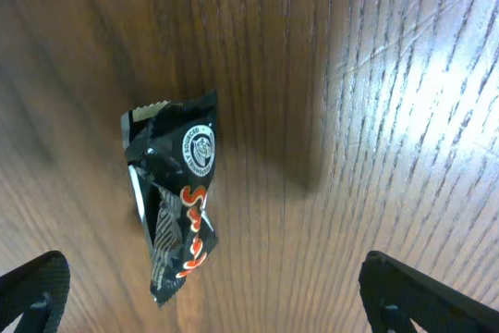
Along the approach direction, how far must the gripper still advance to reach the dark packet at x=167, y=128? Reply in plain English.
Measured along the approach axis, the fingertips are short of the dark packet at x=167, y=128 by 0.010 m.

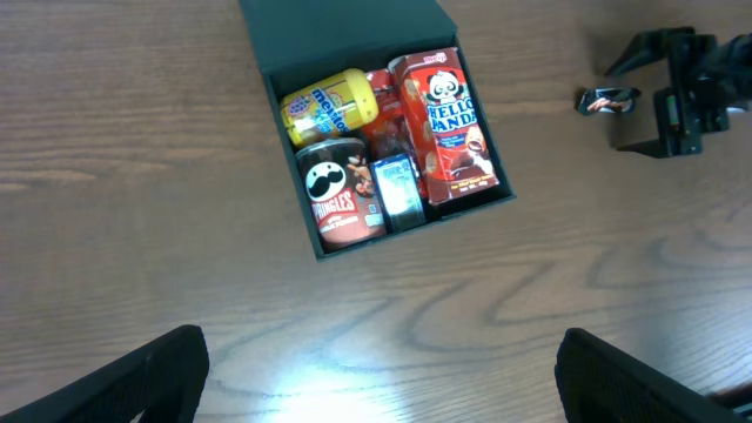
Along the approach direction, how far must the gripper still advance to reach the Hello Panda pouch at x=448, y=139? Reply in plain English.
Measured along the approach axis, the fingertips are short of the Hello Panda pouch at x=448, y=139 by 0.283 m.

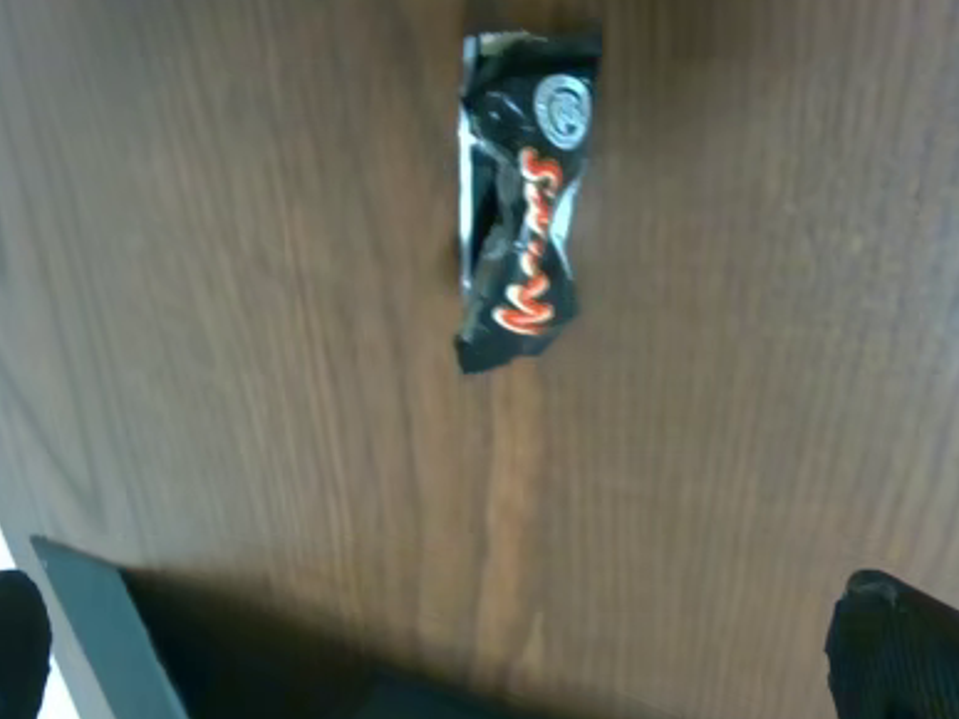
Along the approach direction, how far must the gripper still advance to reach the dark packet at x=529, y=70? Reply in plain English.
Measured along the approach axis, the fingertips are short of the dark packet at x=529, y=70 by 0.107 m.

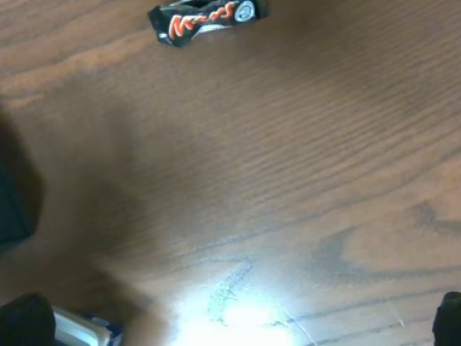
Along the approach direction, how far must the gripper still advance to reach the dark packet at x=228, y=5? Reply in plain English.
Measured along the approach axis, the fingertips are short of the dark packet at x=228, y=5 by 0.221 m.

